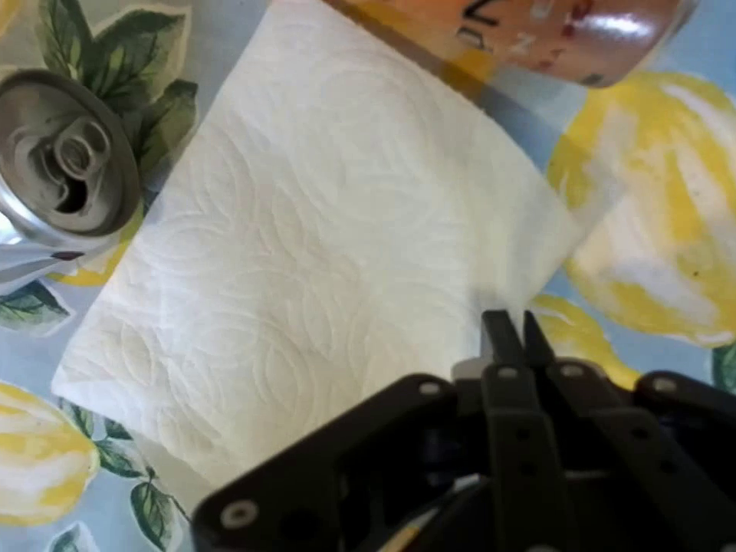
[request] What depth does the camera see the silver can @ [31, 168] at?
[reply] ~175 millimeters
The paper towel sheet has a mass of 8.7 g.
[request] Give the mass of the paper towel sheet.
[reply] 8.7 g
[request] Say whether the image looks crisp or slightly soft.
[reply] slightly soft
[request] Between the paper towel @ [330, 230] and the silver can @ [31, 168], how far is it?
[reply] ~90 millimeters
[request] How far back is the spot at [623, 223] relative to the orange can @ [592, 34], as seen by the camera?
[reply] ~53 millimeters
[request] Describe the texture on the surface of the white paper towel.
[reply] embossed curved, leaf-like swirls
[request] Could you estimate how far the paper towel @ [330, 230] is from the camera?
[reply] ~192 millimeters
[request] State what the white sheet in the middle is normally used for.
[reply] wiping up spills
